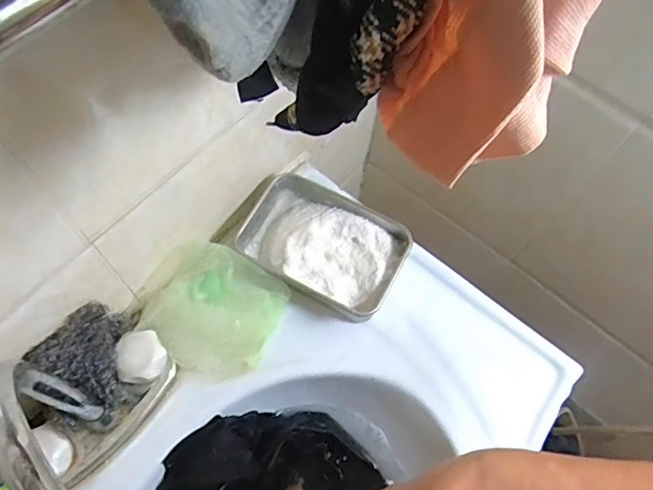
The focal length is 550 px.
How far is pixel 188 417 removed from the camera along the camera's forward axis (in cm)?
48.2

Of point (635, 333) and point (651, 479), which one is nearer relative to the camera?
point (651, 479)

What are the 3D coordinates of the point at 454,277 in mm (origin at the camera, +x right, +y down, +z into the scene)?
(123, 31, 534)

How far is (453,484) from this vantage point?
1.091 ft

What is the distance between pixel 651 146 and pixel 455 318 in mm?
226

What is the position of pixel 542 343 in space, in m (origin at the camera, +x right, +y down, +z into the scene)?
(0.199, 0.090, 0.510)

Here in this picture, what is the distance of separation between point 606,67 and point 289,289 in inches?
12.81

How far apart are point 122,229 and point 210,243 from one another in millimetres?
117

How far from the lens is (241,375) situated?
49.7 centimetres

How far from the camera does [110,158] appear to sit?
34.8cm

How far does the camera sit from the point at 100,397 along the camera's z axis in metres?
0.422

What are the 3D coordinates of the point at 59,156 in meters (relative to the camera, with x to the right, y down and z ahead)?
(-0.148, -0.049, 0.308)

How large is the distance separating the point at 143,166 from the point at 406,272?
27.1cm

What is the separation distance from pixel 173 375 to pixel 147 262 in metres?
0.107

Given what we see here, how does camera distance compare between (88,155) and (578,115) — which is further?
(578,115)

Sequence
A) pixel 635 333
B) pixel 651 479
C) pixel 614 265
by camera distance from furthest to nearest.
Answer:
pixel 635 333 → pixel 614 265 → pixel 651 479

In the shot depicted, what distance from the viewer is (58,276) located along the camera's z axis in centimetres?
37.9

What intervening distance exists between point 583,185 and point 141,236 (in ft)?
1.353

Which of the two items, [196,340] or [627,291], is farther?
[627,291]

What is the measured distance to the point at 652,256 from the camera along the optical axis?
54.8 cm

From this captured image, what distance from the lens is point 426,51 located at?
0.602 feet

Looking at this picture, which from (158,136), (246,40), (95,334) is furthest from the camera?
(95,334)

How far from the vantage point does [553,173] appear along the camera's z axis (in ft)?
1.806
